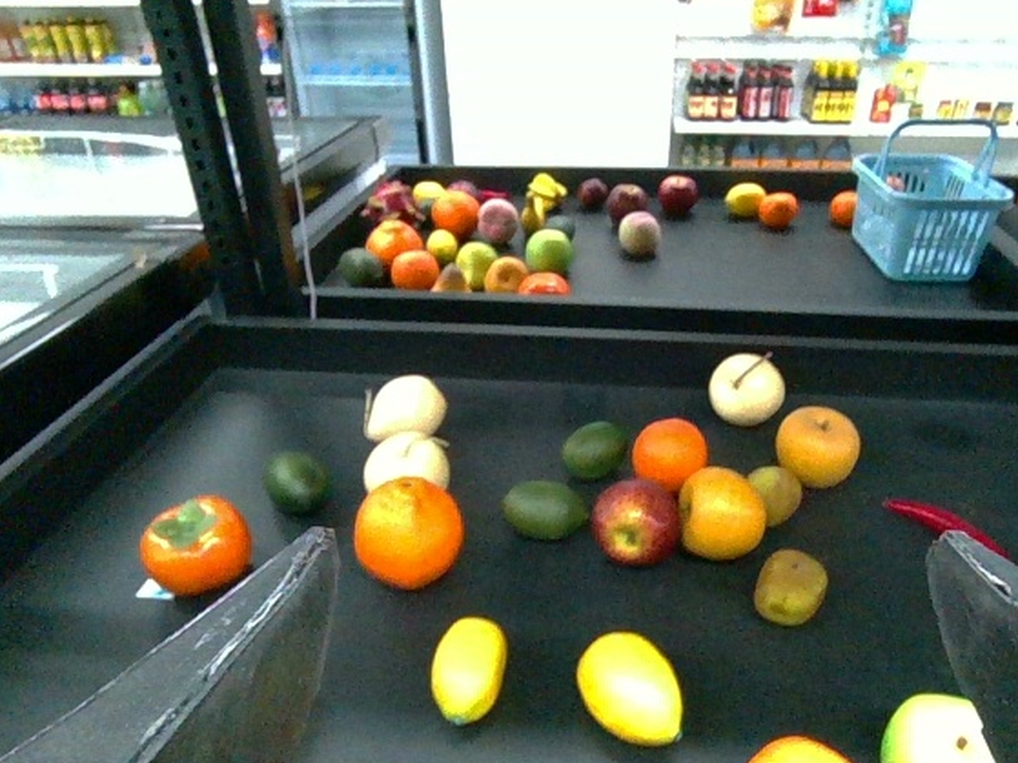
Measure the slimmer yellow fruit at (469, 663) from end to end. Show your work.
Physical span: about 7.9 cm
Edges: (469, 618), (469, 722)
Span in the image = 722 - 618 = 104 px
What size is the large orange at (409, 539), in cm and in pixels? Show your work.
Physical span: about 9.9 cm
Edges: (409, 478), (409, 589)
Span in the image = 589 - 478 = 111 px
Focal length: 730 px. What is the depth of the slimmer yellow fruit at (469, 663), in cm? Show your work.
Depth = focal length * physical span / span in the image = 730 * 7.9 / 104 = 55.5 cm
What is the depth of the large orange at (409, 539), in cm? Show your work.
Depth = focal length * physical span / span in the image = 730 * 9.9 / 111 = 65.1 cm
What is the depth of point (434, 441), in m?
0.777
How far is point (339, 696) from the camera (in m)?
0.575
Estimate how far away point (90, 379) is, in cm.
88.6
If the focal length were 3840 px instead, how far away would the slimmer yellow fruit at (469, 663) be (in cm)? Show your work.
Depth = focal length * physical span / span in the image = 3840 * 7.9 / 104 = 291.7 cm
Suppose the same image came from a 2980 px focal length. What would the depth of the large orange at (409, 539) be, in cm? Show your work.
Depth = focal length * physical span / span in the image = 2980 * 9.9 / 111 = 265.8 cm
